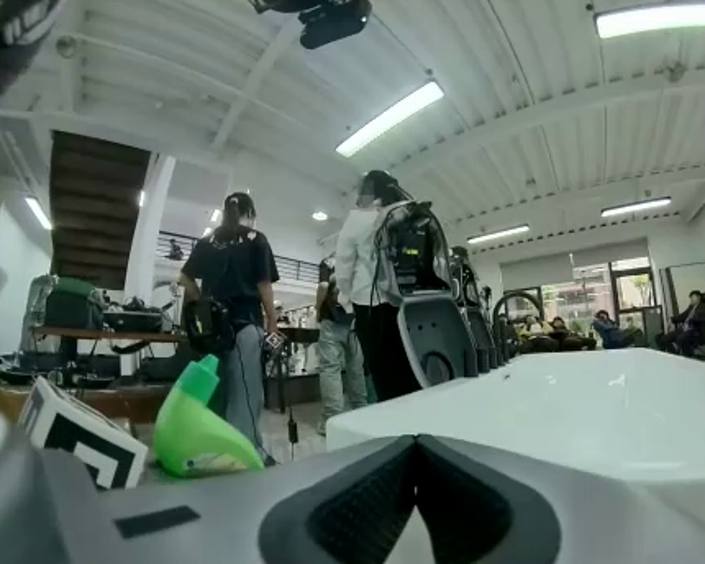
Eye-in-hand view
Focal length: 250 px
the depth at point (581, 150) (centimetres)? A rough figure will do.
219 centimetres
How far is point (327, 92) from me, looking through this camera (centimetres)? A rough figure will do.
230 centimetres
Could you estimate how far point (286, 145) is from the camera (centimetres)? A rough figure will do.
311 centimetres
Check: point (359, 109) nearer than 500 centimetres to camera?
yes
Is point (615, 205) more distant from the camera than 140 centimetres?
yes
